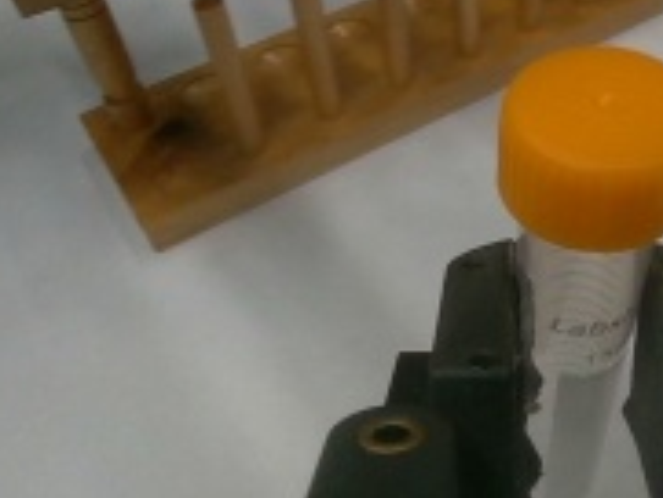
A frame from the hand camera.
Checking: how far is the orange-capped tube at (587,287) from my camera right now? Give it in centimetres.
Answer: about 7.8 cm
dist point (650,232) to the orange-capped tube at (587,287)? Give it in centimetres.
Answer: about 1.4 cm
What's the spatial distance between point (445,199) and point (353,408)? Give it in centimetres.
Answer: about 8.7 cm
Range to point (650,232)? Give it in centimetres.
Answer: about 6.5 cm
